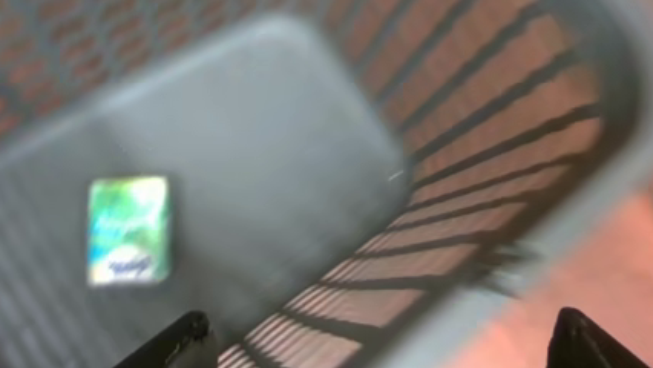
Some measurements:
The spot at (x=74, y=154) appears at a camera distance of 41.3 centimetres.
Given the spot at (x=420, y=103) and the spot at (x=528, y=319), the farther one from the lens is the spot at (x=528, y=319).
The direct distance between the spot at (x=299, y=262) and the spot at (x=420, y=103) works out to 16.9 centimetres.
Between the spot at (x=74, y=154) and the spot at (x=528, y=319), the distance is 44.3 centimetres.
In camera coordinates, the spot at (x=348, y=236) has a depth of 44.4 centimetres.
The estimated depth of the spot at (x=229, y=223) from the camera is 42.8 centimetres.
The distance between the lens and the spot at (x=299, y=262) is 43.0 centimetres.
